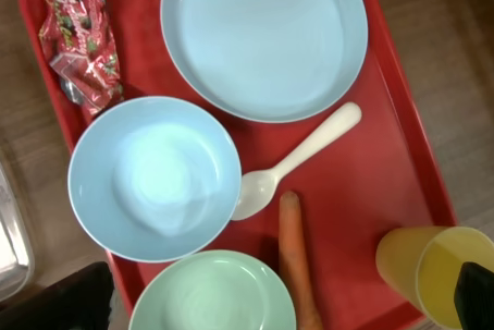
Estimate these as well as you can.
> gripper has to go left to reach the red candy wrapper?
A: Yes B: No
A: Yes
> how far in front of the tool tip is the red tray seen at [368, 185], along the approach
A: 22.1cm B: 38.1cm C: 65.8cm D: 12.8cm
A: 22.1cm
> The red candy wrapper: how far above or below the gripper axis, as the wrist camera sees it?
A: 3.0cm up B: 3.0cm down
A: 3.0cm up
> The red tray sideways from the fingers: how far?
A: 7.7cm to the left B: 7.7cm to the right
B: 7.7cm to the right
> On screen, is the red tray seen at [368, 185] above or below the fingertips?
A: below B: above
B: above
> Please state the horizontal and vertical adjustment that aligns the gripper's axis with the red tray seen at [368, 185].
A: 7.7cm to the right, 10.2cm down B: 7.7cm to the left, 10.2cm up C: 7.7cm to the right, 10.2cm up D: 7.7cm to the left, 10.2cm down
A: 7.7cm to the right, 10.2cm down
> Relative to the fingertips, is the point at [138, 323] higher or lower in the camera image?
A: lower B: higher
A: lower
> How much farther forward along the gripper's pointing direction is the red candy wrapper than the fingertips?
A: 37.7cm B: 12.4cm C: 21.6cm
C: 21.6cm
